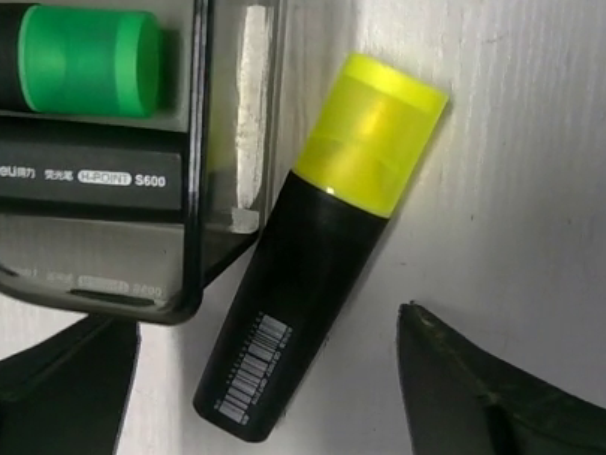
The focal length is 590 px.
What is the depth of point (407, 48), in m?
0.146
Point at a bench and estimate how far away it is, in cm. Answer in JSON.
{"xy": [597, 111], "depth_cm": 14.0}
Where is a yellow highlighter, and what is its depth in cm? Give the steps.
Position in the image: (320, 246)
Edge pixels: (225, 430), (402, 72)
Apparent size = √((402 − 225)² + (430 − 72)²) = 399 px
Real size ≈ 10.3 cm
Depth = focal length × real size / apparent size = 590 × 10.3 / 399 = 15.2 cm
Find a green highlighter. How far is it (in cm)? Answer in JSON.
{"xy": [14, 59], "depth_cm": 14.6}
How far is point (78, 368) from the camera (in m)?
0.108
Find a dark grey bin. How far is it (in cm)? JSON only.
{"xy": [201, 111], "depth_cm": 9.3}
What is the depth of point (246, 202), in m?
0.152
